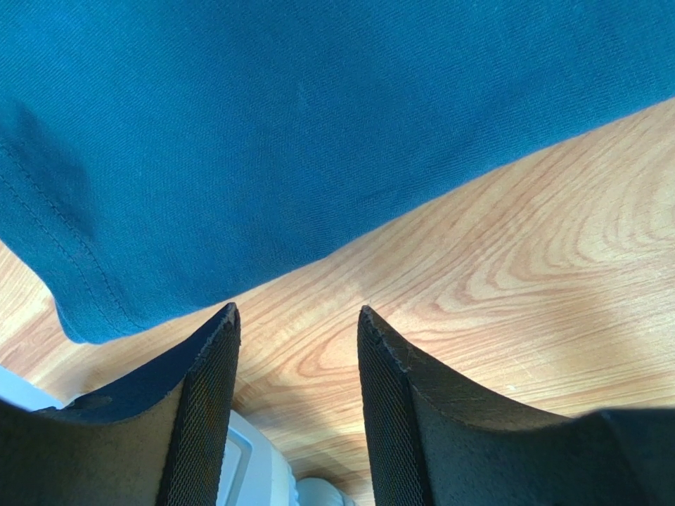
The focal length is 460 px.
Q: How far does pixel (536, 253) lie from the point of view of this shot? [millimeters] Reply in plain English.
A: The camera is separated from pixel (536, 253) by 134 mm.
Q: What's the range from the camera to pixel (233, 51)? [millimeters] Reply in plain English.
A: The camera sees pixel (233, 51) at a depth of 110 mm.
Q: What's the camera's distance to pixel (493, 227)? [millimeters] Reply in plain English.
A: The picture puts pixel (493, 227) at a depth of 131 mm.
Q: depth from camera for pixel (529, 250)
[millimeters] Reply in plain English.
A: In camera coordinates, pixel (529, 250) has a depth of 134 mm.
